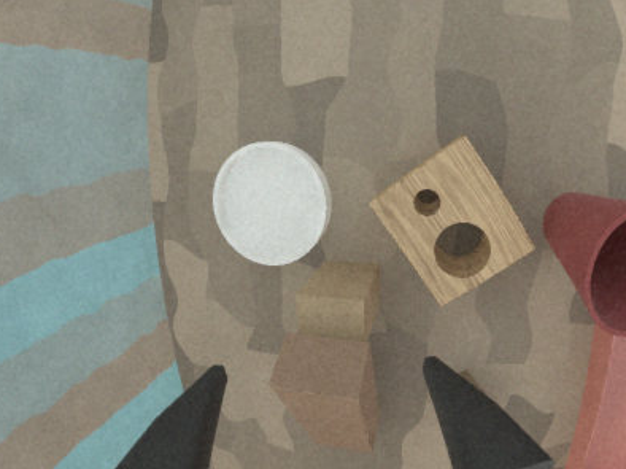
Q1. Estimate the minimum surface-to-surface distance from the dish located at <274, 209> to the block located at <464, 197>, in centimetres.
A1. 4 centimeters.

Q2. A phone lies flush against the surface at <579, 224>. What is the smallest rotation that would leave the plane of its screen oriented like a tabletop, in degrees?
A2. 85°.

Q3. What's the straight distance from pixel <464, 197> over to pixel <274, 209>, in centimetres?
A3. 15 centimeters.

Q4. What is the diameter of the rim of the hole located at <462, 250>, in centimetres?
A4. 4 centimeters.

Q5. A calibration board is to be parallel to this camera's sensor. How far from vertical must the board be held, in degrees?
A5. 66°.

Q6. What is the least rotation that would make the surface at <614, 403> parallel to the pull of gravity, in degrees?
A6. 90°.

